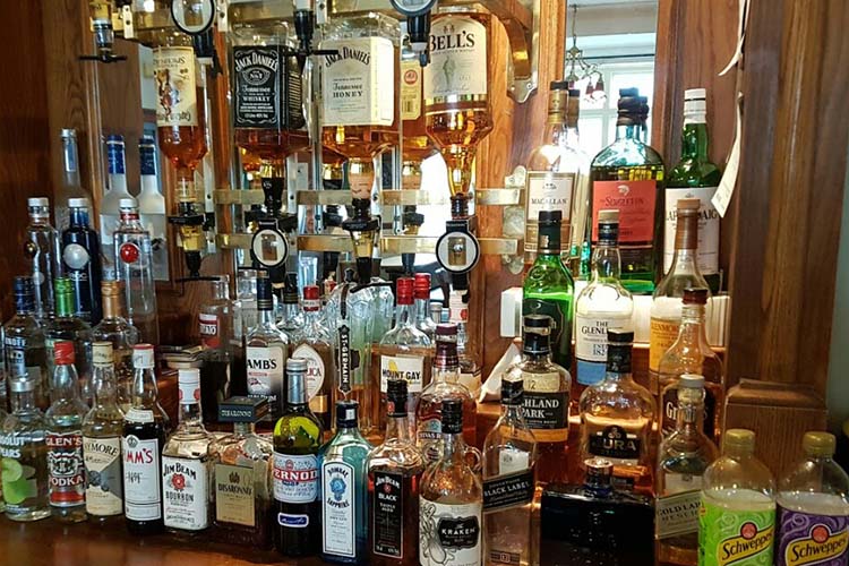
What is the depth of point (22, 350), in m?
1.37
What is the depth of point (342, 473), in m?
1.07
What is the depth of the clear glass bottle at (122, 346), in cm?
135.8
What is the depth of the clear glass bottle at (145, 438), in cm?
115.9
